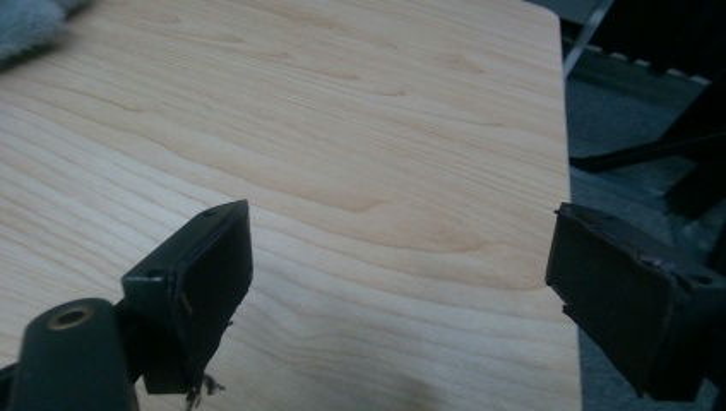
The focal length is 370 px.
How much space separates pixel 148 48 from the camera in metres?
0.231

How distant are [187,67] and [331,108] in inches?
3.62

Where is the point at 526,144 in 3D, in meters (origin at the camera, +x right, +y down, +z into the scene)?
(0.100, -0.038, 0.225)

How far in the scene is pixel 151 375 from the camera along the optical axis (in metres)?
0.065

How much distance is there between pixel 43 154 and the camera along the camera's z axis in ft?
0.540

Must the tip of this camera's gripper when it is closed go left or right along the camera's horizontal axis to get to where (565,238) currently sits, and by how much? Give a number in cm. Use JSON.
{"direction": "right", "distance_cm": 4.0}

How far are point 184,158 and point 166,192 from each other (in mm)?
22

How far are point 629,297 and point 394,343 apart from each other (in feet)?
0.268

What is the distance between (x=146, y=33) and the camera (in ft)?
0.795

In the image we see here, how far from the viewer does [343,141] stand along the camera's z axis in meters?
0.201

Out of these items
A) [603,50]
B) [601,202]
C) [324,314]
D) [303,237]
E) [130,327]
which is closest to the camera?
[130,327]

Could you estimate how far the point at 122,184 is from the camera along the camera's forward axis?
0.161 m

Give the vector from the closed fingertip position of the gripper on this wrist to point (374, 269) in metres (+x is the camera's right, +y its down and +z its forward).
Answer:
(-0.004, 0.018, 0.040)

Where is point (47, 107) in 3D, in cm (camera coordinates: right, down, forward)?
(-15.7, -5.0, 18.4)

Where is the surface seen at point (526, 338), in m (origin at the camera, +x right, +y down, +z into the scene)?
(0.064, 0.051, 0.143)

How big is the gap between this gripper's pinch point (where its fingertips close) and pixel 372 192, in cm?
6.9

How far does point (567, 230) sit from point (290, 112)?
163 mm

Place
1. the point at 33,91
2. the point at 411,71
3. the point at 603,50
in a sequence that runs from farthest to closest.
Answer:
the point at 603,50, the point at 411,71, the point at 33,91

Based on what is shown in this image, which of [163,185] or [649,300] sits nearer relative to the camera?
[649,300]

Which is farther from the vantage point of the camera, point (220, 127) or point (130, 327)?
point (220, 127)

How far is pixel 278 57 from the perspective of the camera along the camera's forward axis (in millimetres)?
247

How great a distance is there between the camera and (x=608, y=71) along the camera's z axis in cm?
174.3

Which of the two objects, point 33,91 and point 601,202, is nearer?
point 33,91

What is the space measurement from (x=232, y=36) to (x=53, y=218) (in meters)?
0.167

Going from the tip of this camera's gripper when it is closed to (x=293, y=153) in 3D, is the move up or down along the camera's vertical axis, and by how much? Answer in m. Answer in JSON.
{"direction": "up", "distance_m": 0.035}

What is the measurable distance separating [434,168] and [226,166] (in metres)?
0.105

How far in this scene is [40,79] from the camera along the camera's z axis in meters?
0.197
